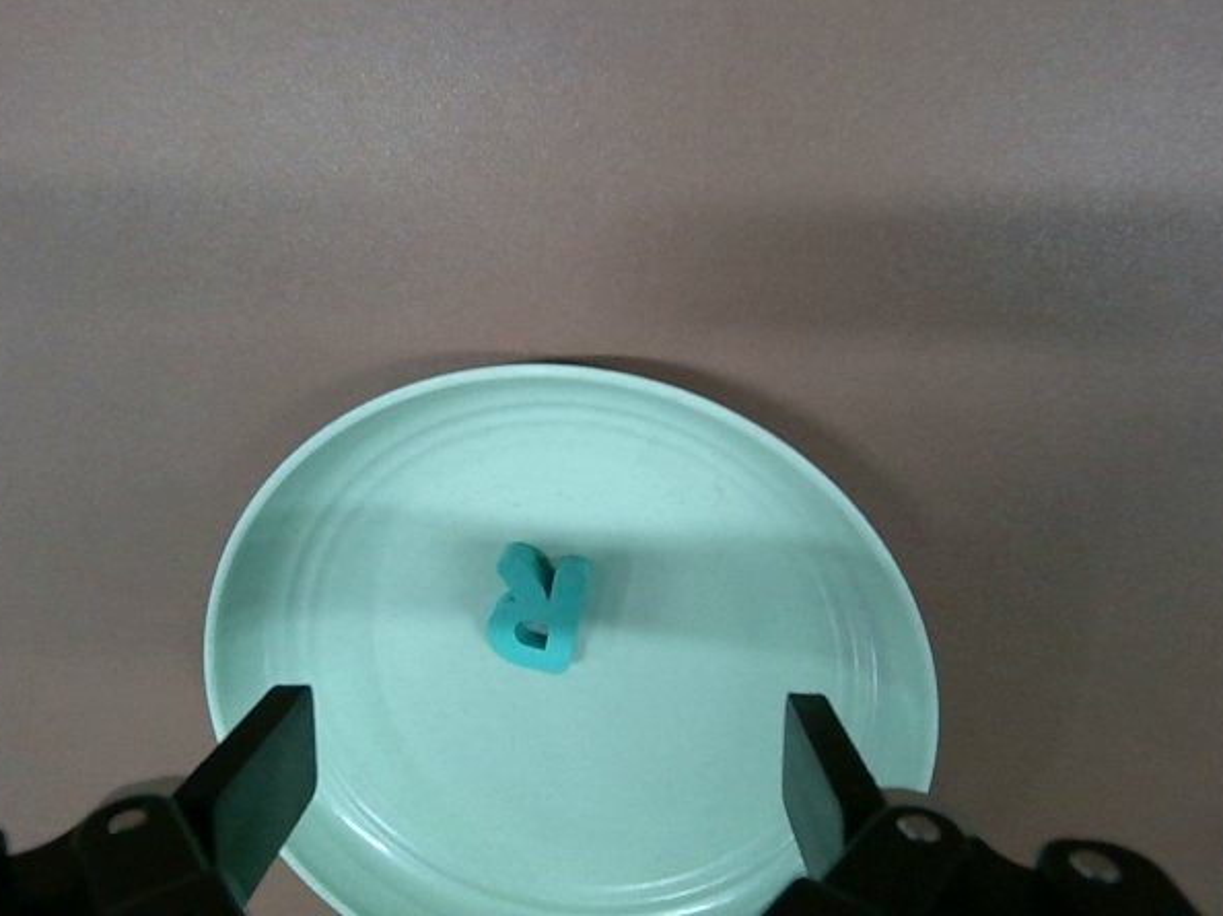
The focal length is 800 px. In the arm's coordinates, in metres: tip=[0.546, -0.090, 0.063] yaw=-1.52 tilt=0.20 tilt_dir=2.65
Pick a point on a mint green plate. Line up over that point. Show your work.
Mint green plate: pixel (610, 787)
Going straight down, the gripper lands at: (586, 601)
Offset right in the image ≈ 0.005 m
Offset up in the image ≈ -0.067 m
Image right, in the arm's axes = (cos(yaw), sin(yaw)) = (cos(-1.52), sin(-1.52)) = (0.051, -0.999)
Image up, in the arm's axes = (-sin(yaw), cos(yaw)) = (0.999, 0.051)
Move = offset right × image right + offset up × image up = 0.005 × (0.051, -0.999) + (-0.067) × (0.999, 0.051) = (-0.067, -0.008) m
New position = tip + move = (0.546, -0.090) + (-0.067, -0.008) = (0.479, -0.098) m
Length of the move = √((-0.067)² + (-0.008)²) = 0.067 m
Lined up already (within 0.02 m)? 0.067 ≥ 0.02, so no
